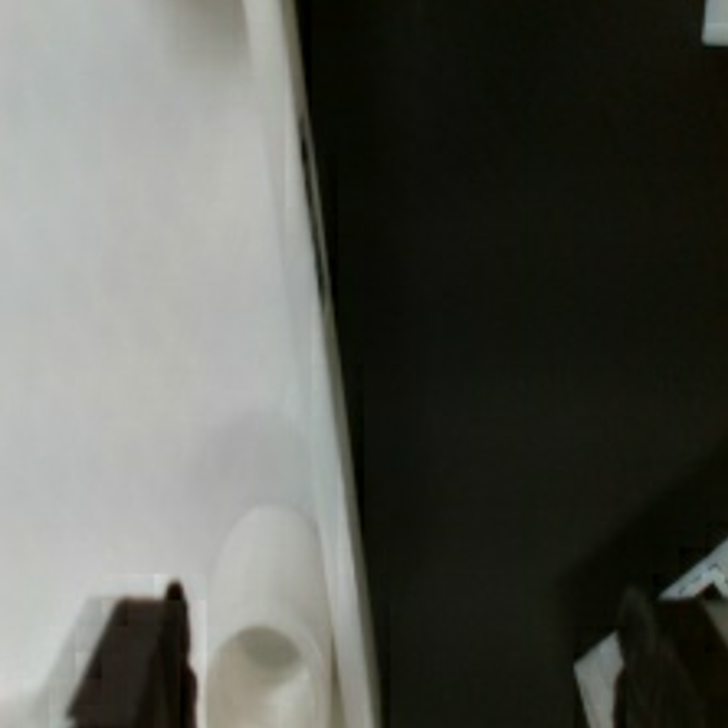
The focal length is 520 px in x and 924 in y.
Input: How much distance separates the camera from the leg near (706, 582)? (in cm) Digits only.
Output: 14.8
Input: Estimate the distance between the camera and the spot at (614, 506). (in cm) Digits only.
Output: 14.9
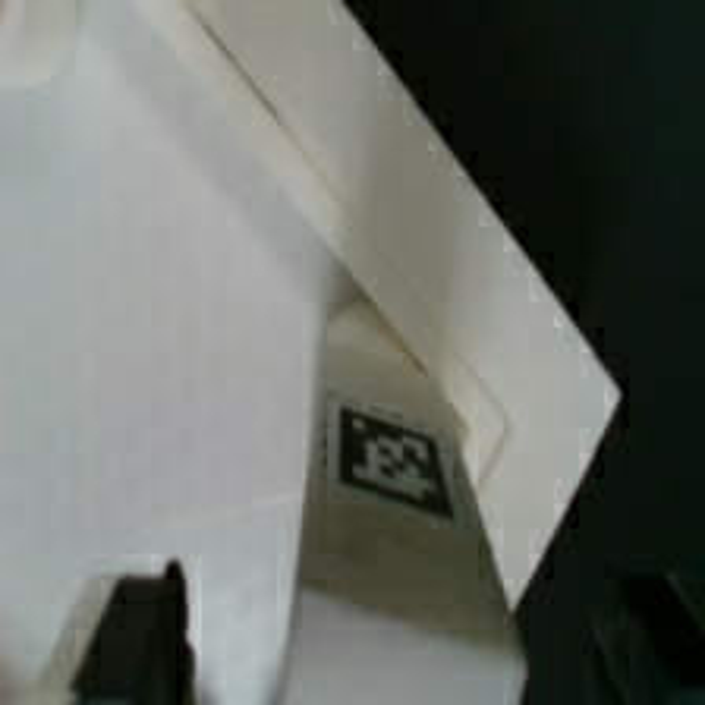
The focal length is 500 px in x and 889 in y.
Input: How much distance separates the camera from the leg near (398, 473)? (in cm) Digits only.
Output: 9.0
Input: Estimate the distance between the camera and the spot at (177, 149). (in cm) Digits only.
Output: 14.5
